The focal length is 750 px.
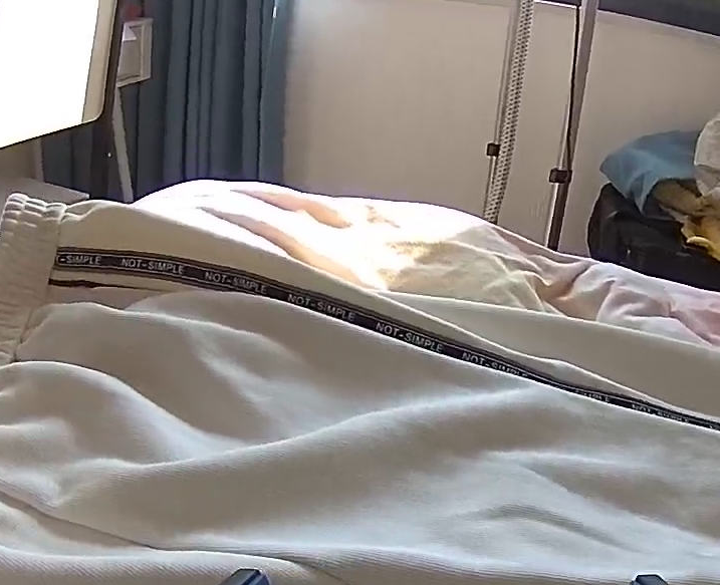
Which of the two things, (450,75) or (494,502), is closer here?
(494,502)

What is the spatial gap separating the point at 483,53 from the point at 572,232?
0.470m

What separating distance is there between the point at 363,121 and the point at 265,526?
1607 millimetres

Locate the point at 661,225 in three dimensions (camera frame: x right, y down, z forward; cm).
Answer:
(56.5, -14.0, 134.7)

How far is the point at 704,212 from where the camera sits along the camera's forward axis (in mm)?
1325

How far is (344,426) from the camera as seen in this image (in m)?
0.331

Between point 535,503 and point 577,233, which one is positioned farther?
point 577,233

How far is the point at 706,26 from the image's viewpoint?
1.581m

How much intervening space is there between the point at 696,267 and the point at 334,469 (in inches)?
41.76

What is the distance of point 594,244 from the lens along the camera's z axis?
1420 mm

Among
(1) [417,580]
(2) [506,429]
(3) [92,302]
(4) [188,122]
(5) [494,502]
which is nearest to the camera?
(1) [417,580]

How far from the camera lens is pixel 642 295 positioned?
22.04 inches

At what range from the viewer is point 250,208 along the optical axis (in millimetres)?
605

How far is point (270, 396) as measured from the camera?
366 millimetres

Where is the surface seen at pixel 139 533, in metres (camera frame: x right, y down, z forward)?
(-0.089, 0.092, 0.278)

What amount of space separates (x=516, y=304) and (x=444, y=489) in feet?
0.746

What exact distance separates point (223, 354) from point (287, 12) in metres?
1.537

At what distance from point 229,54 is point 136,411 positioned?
1557mm

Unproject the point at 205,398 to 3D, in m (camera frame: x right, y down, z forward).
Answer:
(-0.075, 0.049, 0.354)

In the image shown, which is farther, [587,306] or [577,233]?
[577,233]

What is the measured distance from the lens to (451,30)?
5.519ft

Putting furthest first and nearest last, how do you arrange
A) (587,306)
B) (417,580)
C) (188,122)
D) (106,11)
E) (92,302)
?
(188,122) > (106,11) > (587,306) > (92,302) > (417,580)

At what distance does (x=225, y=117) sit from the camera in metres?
1.801
